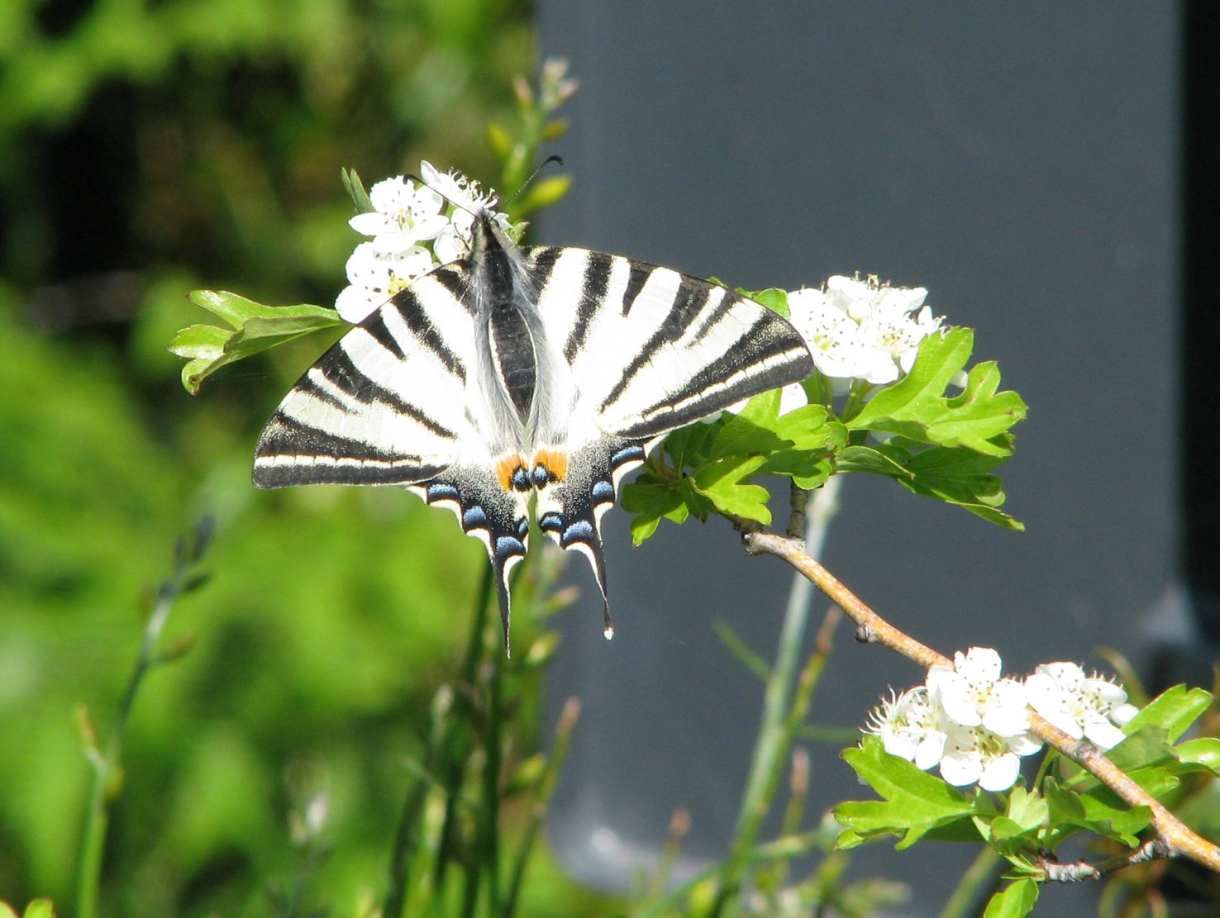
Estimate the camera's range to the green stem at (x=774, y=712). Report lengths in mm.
278 mm
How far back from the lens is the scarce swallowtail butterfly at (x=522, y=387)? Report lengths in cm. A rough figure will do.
26 cm
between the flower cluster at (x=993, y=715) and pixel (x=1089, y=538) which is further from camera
Pixel (x=1089, y=538)
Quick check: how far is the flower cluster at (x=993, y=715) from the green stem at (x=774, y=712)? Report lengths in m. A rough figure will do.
0.07 m
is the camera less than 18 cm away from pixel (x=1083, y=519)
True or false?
False
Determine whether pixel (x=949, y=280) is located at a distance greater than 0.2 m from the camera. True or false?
True
